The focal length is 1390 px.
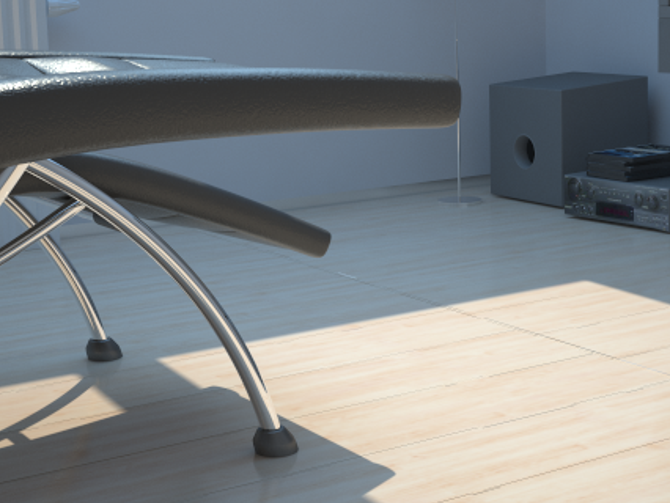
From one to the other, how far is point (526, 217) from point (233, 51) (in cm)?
113

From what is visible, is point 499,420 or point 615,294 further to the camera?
point 615,294

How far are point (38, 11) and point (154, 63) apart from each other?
258 centimetres

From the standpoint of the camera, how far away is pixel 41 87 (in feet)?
3.71

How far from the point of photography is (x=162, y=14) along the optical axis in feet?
14.9

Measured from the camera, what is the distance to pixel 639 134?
485cm

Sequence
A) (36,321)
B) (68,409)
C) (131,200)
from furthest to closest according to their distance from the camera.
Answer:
(36,321)
(68,409)
(131,200)

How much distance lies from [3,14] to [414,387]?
2.05 meters

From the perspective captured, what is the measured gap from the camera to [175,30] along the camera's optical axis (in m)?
4.57

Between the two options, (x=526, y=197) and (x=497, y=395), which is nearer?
(x=497, y=395)

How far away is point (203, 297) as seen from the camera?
2.26m

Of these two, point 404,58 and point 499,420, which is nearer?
point 499,420

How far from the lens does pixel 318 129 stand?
4.26ft

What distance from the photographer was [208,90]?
3.97ft

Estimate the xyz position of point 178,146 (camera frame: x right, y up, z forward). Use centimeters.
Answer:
(-52, 35, 464)

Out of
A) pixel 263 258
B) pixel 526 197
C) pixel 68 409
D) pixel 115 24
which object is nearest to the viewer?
pixel 68 409

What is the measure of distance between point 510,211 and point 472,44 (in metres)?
0.81

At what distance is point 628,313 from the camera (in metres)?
3.25

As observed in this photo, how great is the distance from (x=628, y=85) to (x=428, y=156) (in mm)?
805

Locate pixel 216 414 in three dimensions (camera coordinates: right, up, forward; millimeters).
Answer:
(-218, -300, 2613)

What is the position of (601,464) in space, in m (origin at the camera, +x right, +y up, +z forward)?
(0.43, -0.35, 2.27)

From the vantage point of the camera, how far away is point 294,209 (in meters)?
4.89

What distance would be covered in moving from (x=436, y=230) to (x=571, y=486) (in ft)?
7.47
